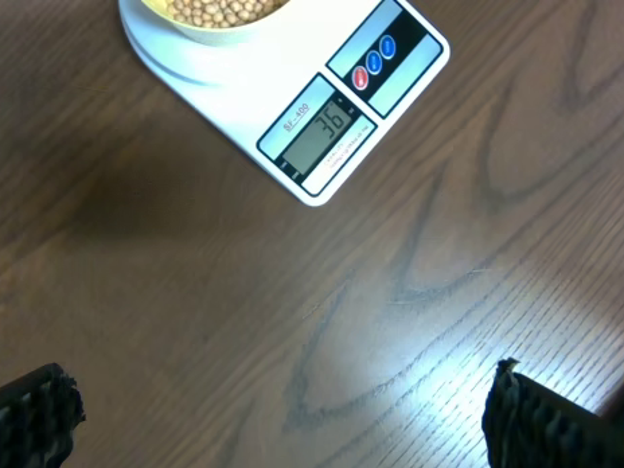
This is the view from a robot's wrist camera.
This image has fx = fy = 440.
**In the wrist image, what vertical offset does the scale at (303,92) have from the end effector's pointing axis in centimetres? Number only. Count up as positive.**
+3

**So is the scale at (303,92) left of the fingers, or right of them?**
right

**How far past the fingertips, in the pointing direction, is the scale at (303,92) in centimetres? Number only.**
24

